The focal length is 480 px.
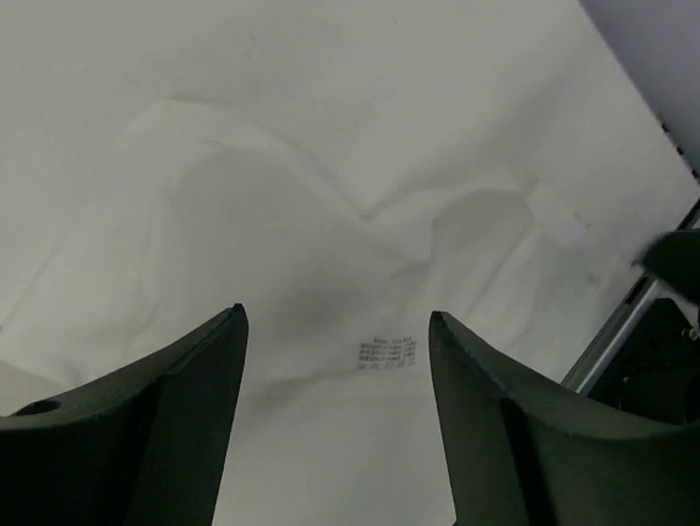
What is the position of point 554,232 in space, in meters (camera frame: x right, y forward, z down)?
(0.166, 0.387, -0.025)

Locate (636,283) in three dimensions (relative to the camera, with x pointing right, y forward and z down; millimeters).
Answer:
(251, 415, 18)

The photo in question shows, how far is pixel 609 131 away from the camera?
43.1 centimetres

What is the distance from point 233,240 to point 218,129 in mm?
70

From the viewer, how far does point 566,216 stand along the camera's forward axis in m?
0.395

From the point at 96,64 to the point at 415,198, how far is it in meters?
0.215

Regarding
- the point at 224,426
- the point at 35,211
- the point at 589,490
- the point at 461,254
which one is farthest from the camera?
the point at 461,254

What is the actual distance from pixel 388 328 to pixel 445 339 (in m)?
0.197

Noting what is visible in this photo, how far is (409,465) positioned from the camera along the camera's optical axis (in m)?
0.311

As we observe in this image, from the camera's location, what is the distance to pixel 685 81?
46.5 cm

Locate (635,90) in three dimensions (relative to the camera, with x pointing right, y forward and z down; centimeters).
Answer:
(27.5, 45.5, -16.6)

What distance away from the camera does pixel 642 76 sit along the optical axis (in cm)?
48.6

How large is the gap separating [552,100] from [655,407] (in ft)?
0.841

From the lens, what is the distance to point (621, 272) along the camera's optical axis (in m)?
0.410

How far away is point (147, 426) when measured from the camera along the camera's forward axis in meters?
0.081

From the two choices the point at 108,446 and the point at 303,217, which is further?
the point at 303,217

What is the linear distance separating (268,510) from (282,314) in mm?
112

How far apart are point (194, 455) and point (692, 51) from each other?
54.9 centimetres

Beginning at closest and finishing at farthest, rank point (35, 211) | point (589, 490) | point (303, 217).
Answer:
point (589, 490)
point (35, 211)
point (303, 217)

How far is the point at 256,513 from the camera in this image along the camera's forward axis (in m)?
0.272

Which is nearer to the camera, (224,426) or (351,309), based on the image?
(224,426)

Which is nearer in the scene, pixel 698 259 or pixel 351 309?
pixel 698 259

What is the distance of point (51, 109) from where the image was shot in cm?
26.4
